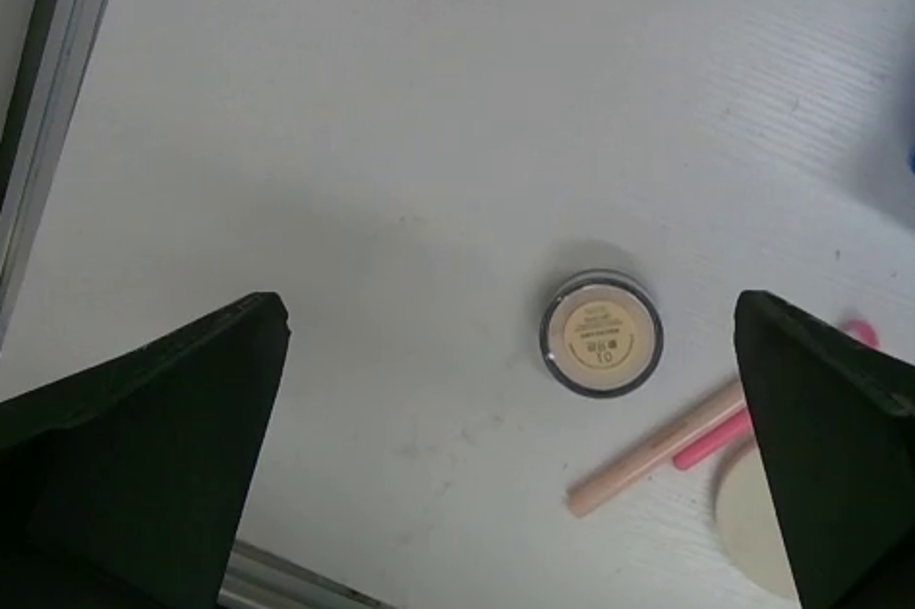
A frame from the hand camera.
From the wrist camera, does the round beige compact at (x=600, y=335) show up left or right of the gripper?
right
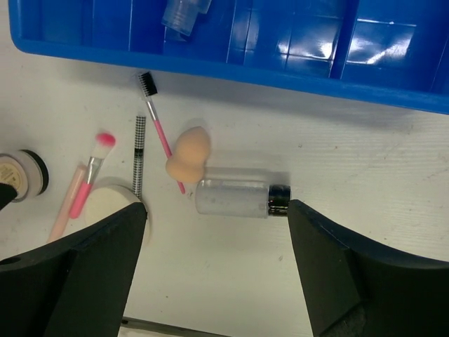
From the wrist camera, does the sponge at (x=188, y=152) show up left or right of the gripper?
left
